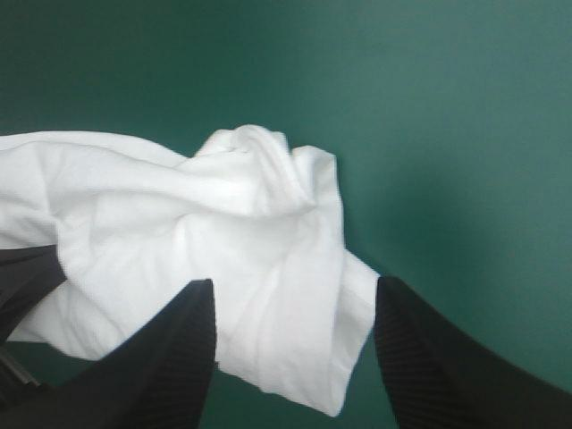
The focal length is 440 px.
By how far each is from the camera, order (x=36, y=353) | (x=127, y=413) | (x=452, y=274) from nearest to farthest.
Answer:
(x=127, y=413), (x=452, y=274), (x=36, y=353)

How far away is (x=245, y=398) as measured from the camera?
0.281 metres

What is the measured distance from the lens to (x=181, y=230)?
262 mm

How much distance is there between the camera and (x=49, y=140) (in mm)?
304

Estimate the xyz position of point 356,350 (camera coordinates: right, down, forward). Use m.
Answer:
(0.039, 0.087, 0.247)

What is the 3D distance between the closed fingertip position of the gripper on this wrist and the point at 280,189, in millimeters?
125

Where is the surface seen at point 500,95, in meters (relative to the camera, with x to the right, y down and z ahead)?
(0.112, -0.051, 0.232)

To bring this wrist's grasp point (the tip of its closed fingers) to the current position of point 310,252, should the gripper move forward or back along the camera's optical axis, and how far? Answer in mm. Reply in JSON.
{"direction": "forward", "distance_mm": 122}

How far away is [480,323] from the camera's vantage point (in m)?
0.238

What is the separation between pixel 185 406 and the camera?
9.5cm

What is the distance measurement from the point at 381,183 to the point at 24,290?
22.8 centimetres

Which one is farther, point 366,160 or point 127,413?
point 366,160

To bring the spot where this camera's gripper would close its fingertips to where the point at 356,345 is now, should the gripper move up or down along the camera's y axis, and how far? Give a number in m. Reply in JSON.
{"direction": "down", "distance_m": 0.052}

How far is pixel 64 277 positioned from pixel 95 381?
26.3cm

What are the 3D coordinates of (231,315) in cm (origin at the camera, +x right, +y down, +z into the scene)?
(-3.0, 6.9, 25.1)

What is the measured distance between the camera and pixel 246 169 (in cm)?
26.1

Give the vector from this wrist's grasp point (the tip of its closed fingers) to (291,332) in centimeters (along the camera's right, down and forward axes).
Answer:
(0.2, 4.5, 12.3)

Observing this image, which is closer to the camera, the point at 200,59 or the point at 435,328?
the point at 435,328

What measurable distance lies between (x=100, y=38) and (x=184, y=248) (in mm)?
159

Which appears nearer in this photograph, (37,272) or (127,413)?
(127,413)

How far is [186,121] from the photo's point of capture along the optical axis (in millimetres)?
287

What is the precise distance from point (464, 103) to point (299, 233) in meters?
0.113

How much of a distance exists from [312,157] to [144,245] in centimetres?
12.0

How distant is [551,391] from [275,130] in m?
0.218

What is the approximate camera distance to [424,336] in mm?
86

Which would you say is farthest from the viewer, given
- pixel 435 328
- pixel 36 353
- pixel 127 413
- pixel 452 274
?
pixel 36 353

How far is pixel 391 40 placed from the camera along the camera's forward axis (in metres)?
0.248
